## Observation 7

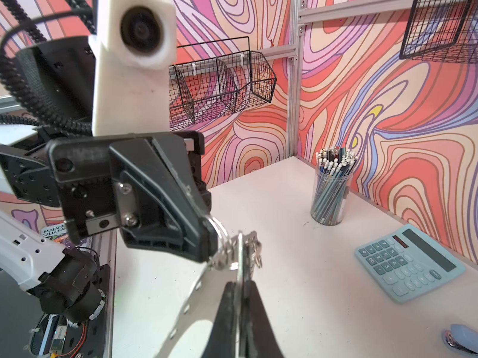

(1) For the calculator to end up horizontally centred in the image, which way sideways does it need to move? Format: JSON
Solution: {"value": "left"}
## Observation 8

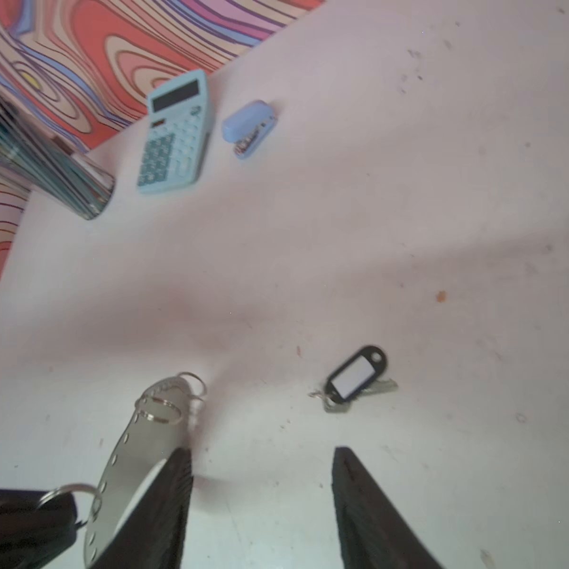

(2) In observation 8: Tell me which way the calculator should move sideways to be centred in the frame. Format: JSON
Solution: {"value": "right"}
